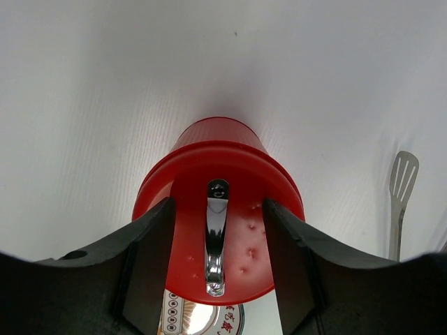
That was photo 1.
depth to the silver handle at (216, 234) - 152 mm
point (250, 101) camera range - 291 mm
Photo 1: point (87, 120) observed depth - 295 mm
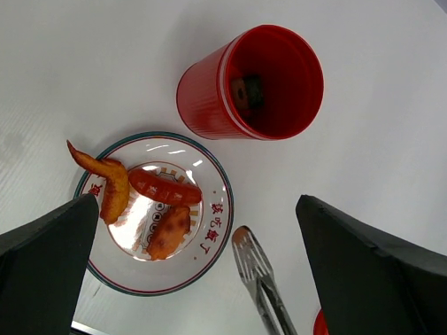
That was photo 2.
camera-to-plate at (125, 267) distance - 414 mm
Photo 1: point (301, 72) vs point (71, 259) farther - point (301, 72)
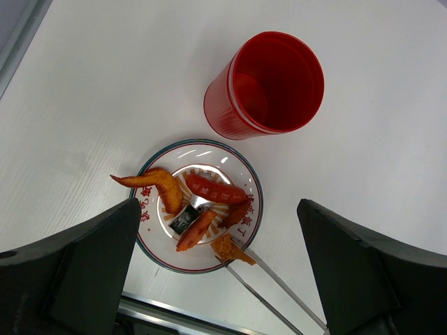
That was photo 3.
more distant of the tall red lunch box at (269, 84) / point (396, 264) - the tall red lunch box at (269, 84)
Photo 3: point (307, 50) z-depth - 293 mm
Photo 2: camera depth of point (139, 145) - 403 mm
